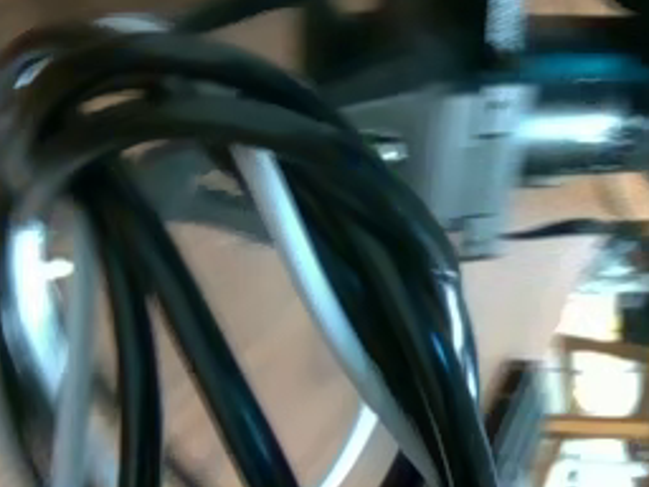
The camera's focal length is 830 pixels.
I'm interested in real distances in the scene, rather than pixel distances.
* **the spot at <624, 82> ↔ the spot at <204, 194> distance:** 0.13 m
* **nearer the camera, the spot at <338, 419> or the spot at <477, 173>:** the spot at <477, 173>
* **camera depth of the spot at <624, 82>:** 0.25 m
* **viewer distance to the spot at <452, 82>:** 0.21 m
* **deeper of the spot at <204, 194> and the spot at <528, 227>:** the spot at <528, 227>
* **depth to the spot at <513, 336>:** 0.66 m
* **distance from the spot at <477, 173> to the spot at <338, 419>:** 0.25 m
